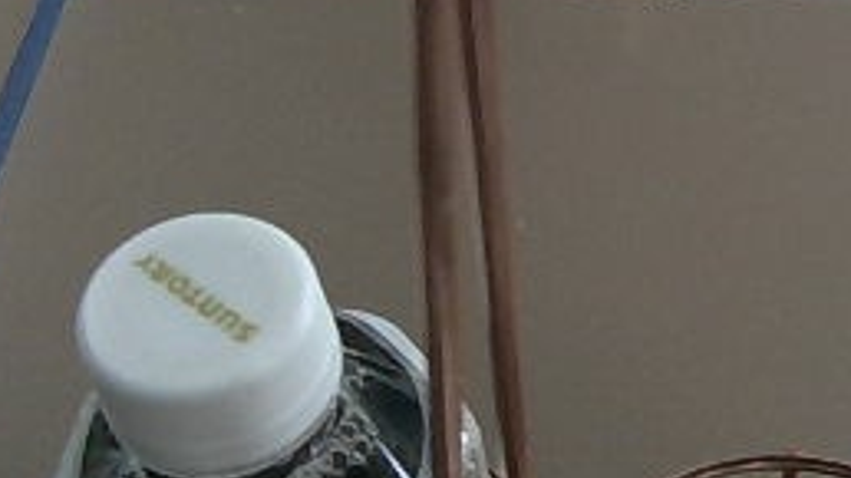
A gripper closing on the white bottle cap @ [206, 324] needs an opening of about 2.9 cm.
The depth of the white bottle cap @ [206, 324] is 18.7 cm.
